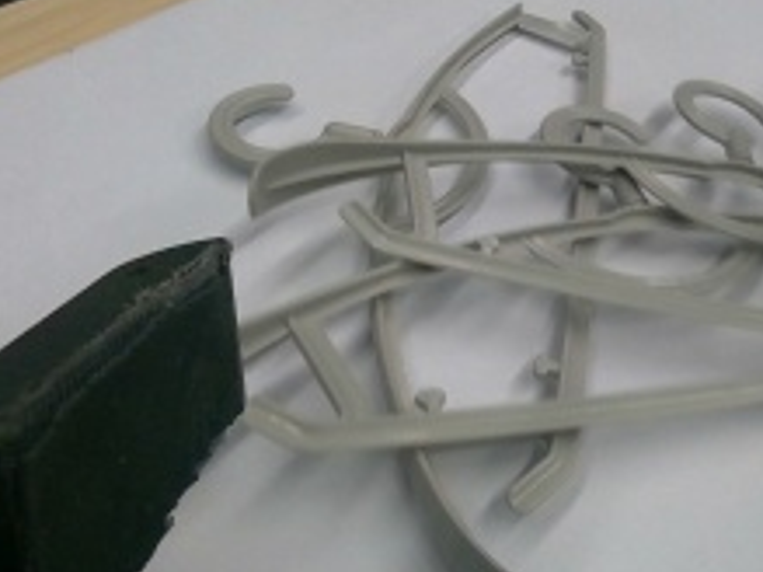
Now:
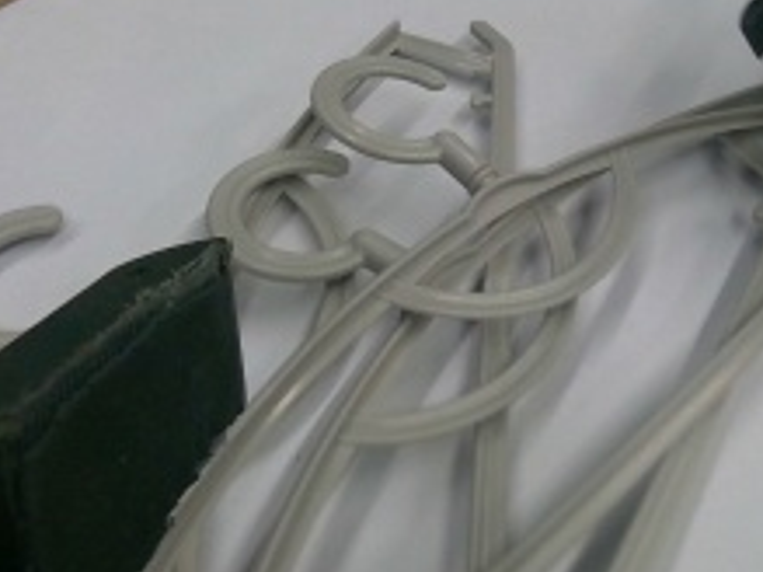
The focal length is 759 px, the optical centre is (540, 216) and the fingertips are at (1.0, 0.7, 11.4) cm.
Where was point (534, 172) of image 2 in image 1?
[618, 112]
